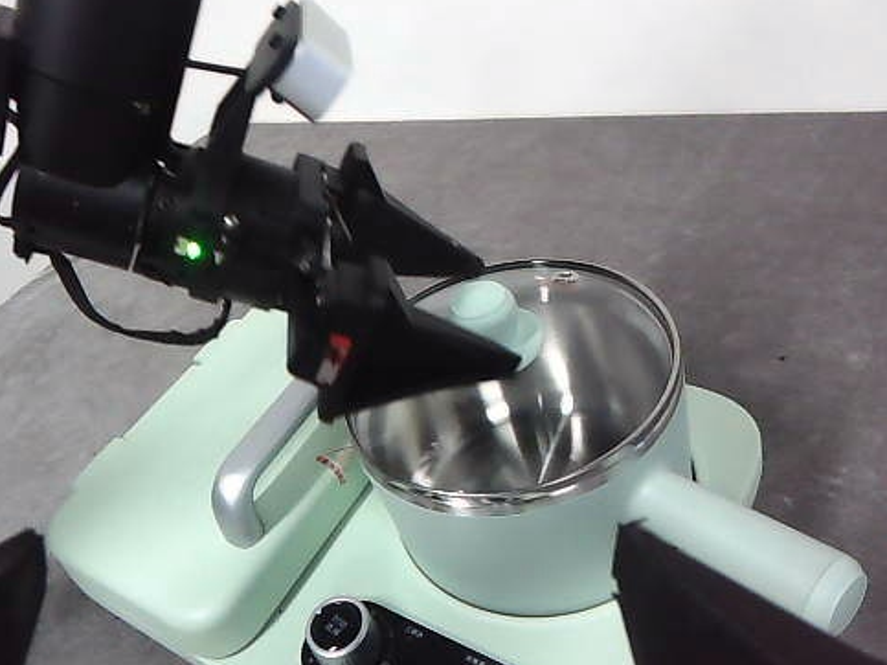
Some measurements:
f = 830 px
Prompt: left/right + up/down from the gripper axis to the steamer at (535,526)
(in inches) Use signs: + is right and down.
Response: [3.3, 4.6]

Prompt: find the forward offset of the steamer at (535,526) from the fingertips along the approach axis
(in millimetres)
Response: 189

